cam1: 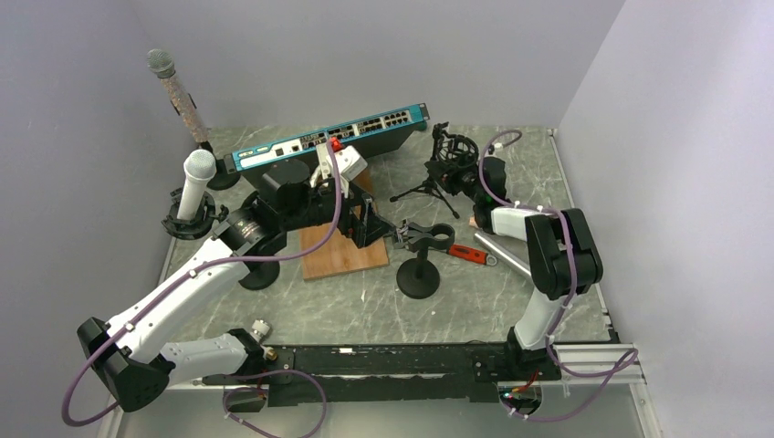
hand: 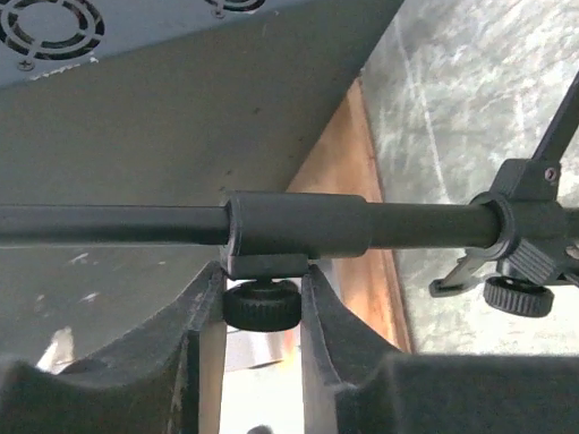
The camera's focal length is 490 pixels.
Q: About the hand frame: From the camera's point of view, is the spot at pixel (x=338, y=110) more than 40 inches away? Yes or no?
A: no
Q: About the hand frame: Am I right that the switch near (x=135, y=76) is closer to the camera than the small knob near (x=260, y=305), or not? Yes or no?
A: no
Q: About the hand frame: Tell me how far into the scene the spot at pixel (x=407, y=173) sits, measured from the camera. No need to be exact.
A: 13 inches
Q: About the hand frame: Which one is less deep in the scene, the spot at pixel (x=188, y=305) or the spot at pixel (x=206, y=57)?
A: the spot at pixel (x=188, y=305)
